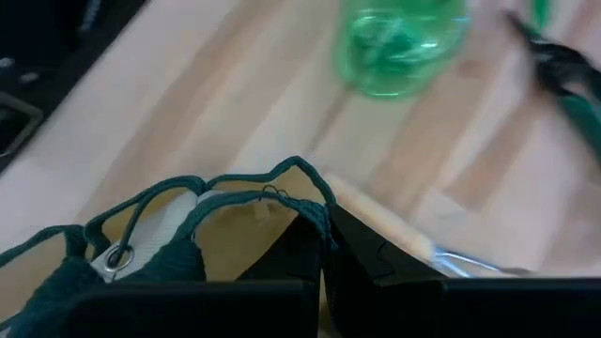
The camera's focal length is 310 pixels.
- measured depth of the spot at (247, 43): 0.248 m.
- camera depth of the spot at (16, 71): 0.213 m.
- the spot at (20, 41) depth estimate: 0.227 m.
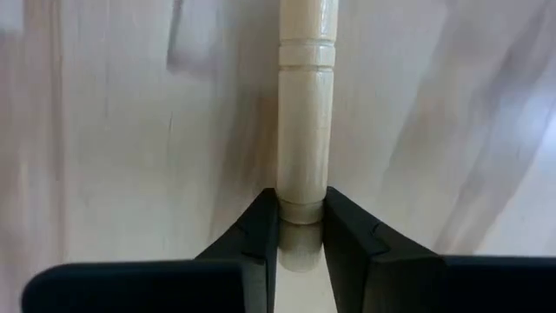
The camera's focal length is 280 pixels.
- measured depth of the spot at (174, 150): 0.107 m.
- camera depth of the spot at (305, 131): 0.086 m.
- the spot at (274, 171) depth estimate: 0.113 m.
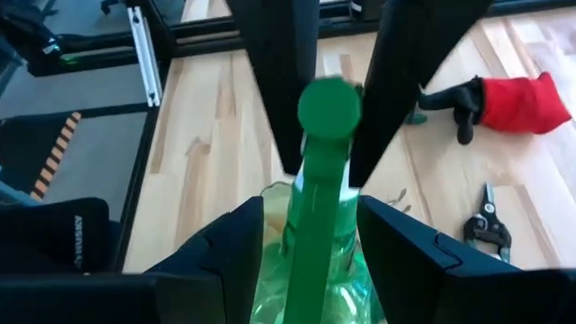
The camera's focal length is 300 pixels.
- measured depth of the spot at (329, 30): 0.511 m.
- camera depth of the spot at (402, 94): 0.067 m.
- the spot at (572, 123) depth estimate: 0.387 m.
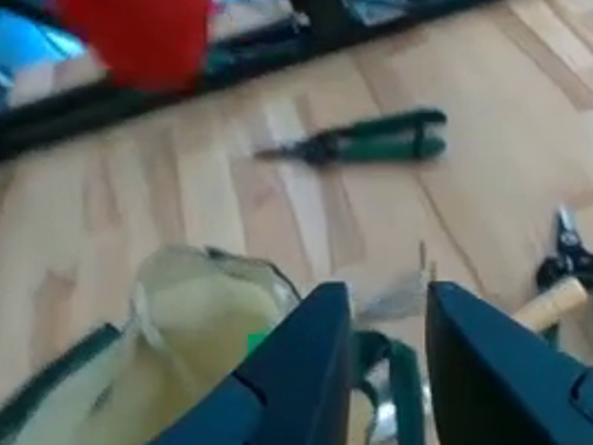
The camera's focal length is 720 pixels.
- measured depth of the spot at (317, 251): 0.529 m.
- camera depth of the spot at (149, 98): 0.712 m.
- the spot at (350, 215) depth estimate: 0.547 m.
